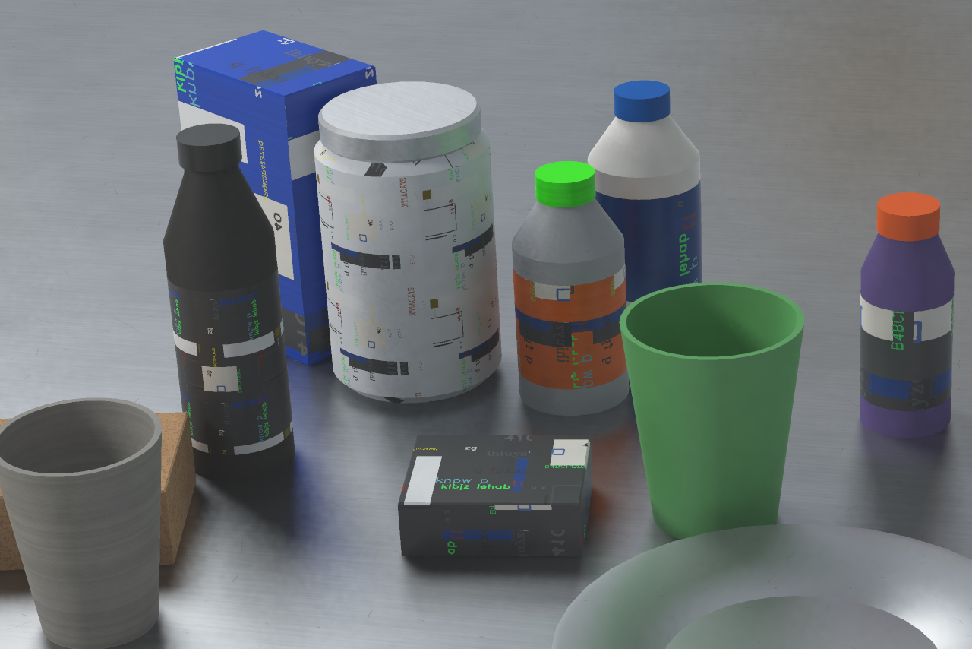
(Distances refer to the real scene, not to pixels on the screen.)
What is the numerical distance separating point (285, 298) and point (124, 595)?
0.289 m

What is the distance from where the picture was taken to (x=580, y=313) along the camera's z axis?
1.270 meters

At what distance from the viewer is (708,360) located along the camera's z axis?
1.115 metres

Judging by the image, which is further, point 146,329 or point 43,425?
point 146,329

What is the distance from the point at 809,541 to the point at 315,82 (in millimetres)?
367

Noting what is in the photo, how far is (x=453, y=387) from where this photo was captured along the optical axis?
131.1 centimetres

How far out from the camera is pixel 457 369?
1308mm

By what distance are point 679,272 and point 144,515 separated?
1.289ft

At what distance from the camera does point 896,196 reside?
1.234 metres

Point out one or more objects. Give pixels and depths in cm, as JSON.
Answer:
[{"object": "cup", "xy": [713, 402], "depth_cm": 112.6}]

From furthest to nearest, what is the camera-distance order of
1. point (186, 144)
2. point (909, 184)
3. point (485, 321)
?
1. point (909, 184)
2. point (485, 321)
3. point (186, 144)

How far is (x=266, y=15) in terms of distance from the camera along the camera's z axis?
6.327ft

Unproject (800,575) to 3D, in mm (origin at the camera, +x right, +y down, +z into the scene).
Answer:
(138, 111, 1123)

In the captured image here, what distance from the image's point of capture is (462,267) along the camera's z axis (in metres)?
1.289

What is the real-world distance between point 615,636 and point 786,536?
0.109 meters

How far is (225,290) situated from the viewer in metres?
1.206

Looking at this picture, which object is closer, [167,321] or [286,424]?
[286,424]

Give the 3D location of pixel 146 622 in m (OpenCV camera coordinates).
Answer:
(-0.150, 0.131, 1.122)
